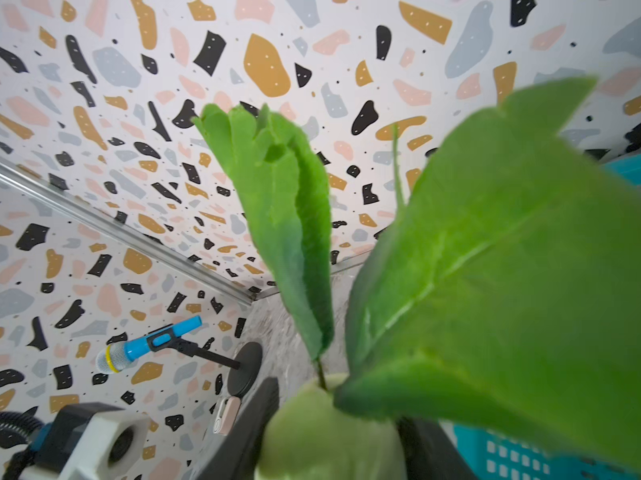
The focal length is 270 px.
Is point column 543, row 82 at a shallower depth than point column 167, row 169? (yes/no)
Yes.
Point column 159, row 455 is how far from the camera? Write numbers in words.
Sixty-four centimetres.
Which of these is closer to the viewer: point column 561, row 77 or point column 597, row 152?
Point column 561, row 77.
